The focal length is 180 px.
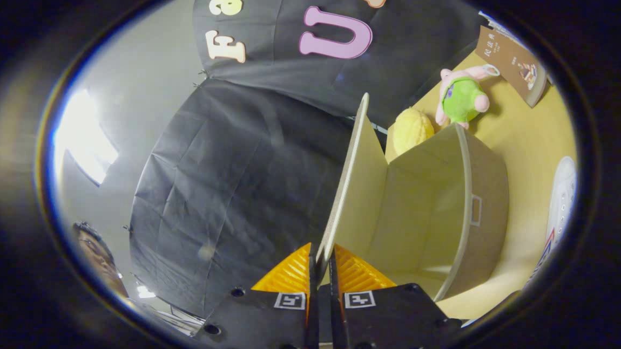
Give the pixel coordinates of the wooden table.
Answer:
[518, 130]

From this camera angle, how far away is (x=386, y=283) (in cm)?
7.1

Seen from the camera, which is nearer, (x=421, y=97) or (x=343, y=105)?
(x=421, y=97)

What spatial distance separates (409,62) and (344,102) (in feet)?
1.487

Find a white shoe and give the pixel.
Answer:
[561, 200]

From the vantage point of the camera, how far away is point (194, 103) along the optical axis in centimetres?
98.8

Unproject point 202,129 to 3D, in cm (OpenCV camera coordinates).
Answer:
(-67.7, -31.6, 92.3)

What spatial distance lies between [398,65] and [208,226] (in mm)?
1234

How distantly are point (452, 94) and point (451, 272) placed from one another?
1.271 ft

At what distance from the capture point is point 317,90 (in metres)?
0.883

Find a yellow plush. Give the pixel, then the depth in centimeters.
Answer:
(412, 129), 44.4 centimeters

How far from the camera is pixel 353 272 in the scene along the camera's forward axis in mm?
88

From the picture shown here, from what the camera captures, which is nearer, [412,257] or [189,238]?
[412,257]

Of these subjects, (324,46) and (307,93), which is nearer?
(324,46)

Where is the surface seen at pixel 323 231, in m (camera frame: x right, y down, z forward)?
(0.058, 0.302, 0.775)

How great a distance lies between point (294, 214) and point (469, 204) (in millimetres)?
736

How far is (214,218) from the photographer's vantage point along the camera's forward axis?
0.770 metres

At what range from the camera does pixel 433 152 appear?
0.840 ft

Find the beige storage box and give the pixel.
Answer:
(480, 200)

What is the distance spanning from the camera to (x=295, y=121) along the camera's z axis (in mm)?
951

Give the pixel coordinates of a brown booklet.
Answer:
(512,63)

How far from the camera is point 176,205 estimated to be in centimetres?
77.7
